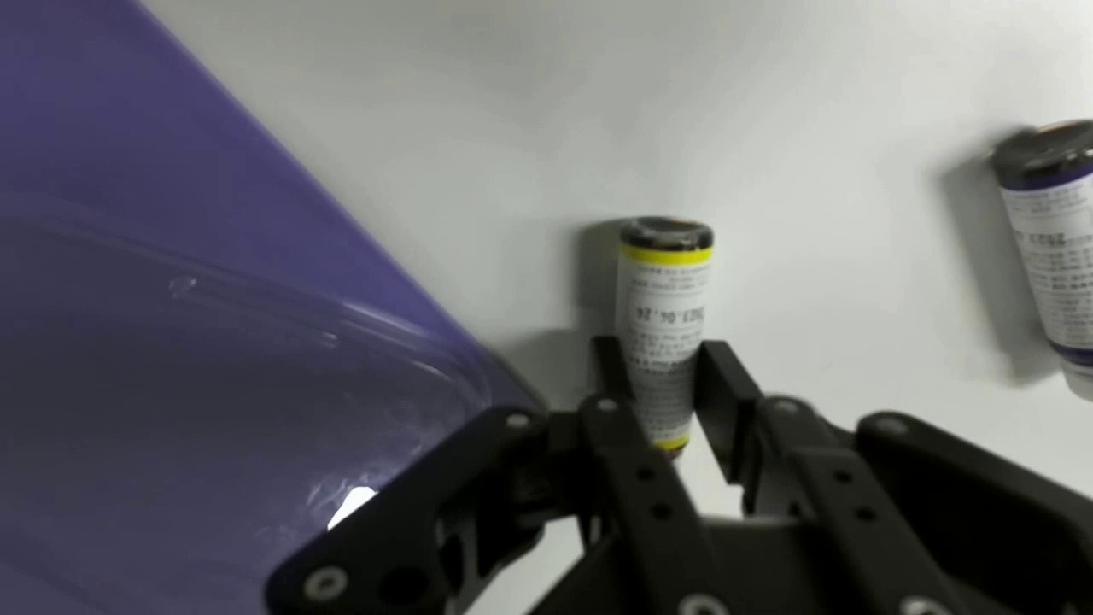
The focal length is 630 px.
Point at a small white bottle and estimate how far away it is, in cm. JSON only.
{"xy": [663, 300], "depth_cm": 15.5}
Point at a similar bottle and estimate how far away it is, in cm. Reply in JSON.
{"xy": [1058, 255], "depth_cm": 15.7}
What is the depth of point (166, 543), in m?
0.202
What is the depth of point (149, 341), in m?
0.178
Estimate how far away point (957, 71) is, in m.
0.157
